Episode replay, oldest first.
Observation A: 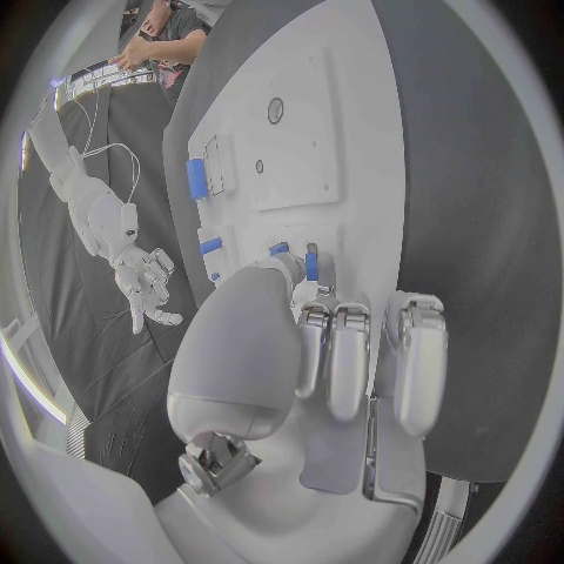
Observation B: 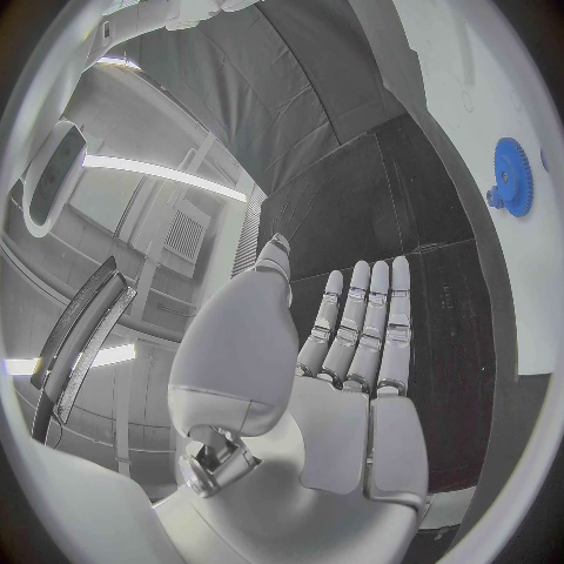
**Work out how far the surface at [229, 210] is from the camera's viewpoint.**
199.1 centimeters

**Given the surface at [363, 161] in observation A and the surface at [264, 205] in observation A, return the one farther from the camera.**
the surface at [264, 205] in observation A

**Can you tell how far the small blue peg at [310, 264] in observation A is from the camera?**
13.7 centimeters

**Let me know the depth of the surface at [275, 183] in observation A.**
15.8 centimeters

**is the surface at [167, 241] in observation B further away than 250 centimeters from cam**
no

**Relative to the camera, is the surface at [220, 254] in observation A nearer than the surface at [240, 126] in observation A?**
no

